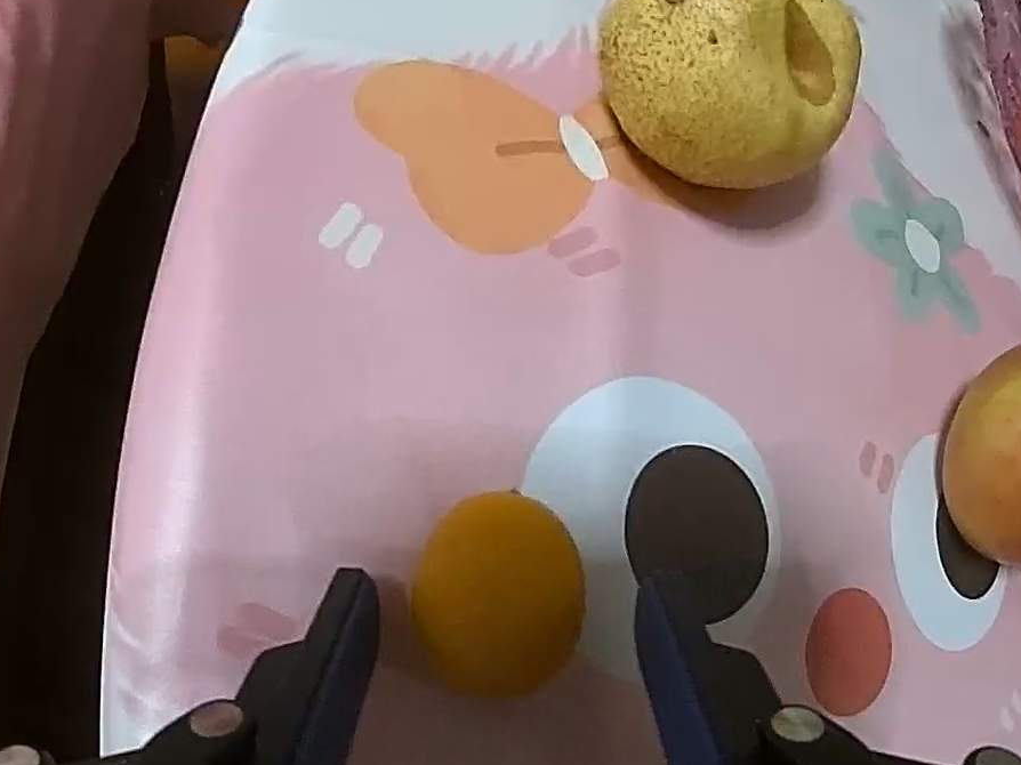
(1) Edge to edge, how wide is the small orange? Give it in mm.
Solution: It's about 30 millimetres across.
